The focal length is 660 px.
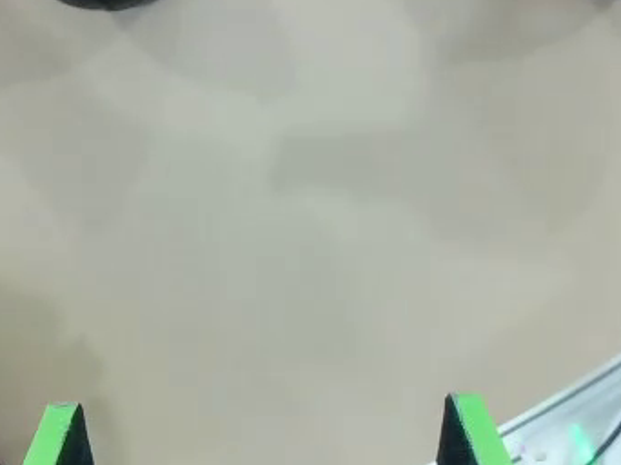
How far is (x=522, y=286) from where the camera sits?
35.3cm

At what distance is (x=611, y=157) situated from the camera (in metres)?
0.331

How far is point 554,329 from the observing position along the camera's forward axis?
35.9 cm

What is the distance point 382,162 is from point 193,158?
101mm

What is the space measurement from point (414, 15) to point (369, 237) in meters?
0.119

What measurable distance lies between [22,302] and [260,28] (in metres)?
0.220

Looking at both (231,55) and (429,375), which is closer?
(231,55)

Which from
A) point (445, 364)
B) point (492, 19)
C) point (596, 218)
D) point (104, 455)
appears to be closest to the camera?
point (492, 19)

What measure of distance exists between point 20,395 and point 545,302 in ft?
1.090

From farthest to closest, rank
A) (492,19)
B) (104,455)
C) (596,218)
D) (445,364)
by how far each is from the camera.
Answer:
(104,455) → (445,364) → (596,218) → (492,19)

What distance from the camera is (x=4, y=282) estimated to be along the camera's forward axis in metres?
0.378

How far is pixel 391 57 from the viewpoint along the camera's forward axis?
12.91 inches

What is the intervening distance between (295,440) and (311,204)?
0.147 meters

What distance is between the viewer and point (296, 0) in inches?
12.77

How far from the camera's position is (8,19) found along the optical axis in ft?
1.103

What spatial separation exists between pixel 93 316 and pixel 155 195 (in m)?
0.087

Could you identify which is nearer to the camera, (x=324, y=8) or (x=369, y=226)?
(x=324, y=8)

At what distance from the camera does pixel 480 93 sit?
329mm

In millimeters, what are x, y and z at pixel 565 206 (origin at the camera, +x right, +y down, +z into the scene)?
(138, -14, 340)

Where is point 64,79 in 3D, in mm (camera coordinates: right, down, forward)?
(-136, -86, 343)

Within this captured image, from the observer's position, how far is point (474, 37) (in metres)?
0.322

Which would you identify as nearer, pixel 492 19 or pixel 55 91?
pixel 492 19

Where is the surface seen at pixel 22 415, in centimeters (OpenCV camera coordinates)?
(-19.1, 12.4, 40.2)
